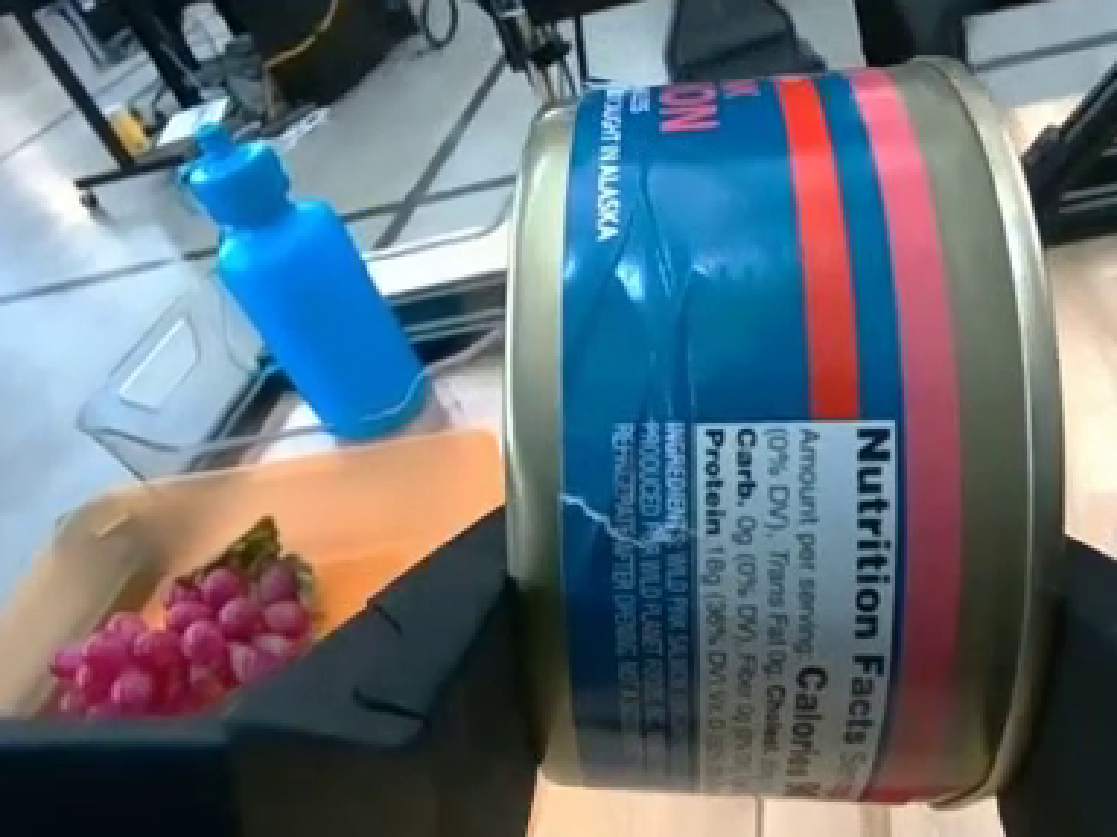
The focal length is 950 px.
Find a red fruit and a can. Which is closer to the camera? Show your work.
Red fruit: at (237, 619), depth ~ 43.6 cm
Can: at (788, 444), depth ~ 7.5 cm
Comparison: 7.5 < 43.6
Closer to the camera: can
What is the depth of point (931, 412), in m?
0.075
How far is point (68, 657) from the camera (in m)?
0.423
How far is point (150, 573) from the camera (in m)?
0.522
